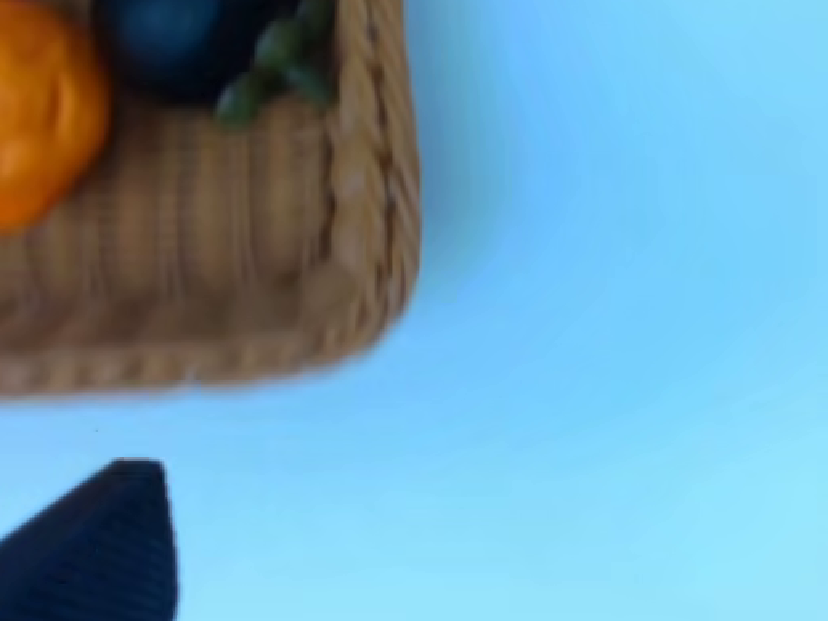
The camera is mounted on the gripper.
Prompt: The dark fruit right of the gripper? Yes or no?
Response: no

Prompt: Along the approach direction, how far is the dark fruit past the fingertips? Measure in cm. Digits only.
Response: 20

Prompt: For the dark fruit, give the up-or-down offset from the gripper's boresight in the wrist image. Measure in cm. Digits only. Count up as positive.
Response: 3

